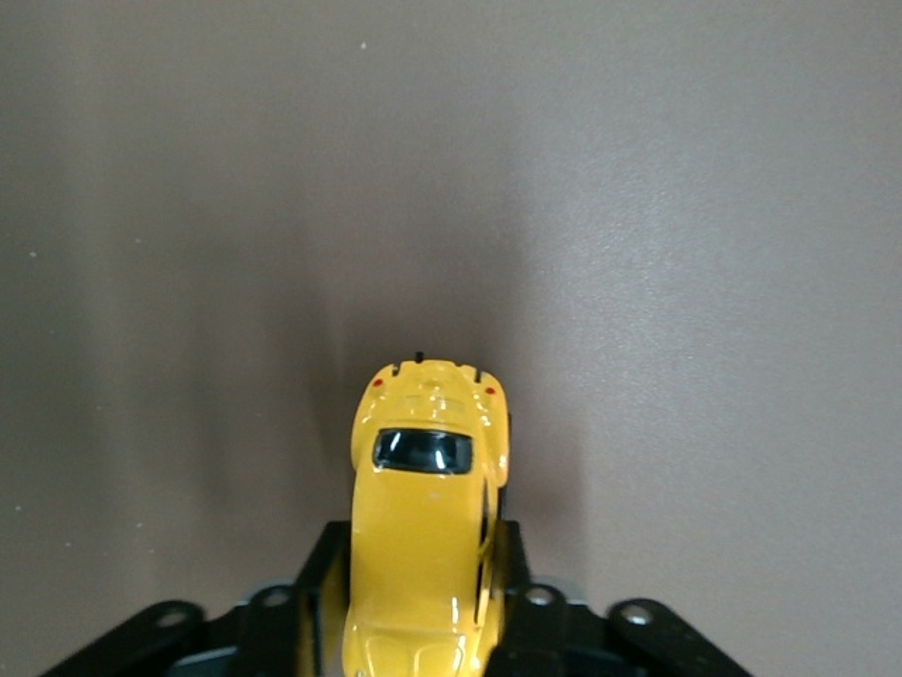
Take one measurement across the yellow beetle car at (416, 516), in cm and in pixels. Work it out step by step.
Real size ≈ 3.9 cm
Endpoints: (353, 514), (497, 519)
Size in the image = sqrt((497 - 353)^2 + (519 - 514)^2) = 144 px
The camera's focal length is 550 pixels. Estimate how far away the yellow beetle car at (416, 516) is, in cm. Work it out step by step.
Depth = focal length * real size / size in the image = 550 * 3.9 / 144 = 14.9 cm
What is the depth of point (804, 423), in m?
0.166
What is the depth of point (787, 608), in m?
0.173
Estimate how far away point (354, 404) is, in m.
0.175
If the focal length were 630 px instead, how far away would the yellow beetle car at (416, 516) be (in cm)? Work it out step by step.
Depth = focal length * real size / size in the image = 630 * 3.9 / 144 = 17.1 cm
